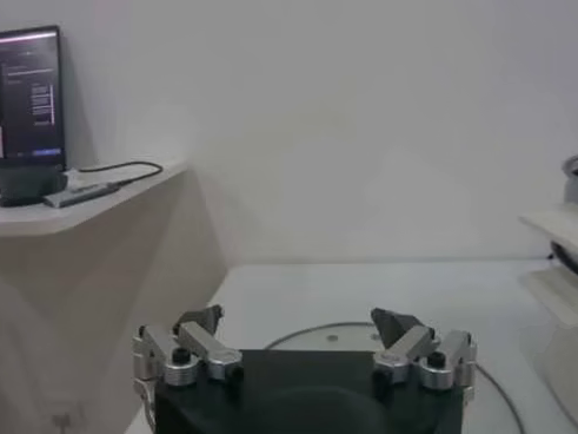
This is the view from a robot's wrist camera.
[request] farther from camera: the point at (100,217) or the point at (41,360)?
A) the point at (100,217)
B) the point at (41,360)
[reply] B
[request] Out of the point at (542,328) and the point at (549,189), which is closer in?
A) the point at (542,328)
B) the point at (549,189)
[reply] A
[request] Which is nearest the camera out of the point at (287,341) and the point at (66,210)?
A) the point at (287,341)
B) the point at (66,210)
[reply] B
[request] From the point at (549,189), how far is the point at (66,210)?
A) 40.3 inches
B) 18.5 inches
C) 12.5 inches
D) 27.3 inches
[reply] D
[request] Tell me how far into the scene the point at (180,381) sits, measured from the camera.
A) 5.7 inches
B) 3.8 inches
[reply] A
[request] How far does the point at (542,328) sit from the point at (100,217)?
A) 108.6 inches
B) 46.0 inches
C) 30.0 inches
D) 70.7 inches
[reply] C
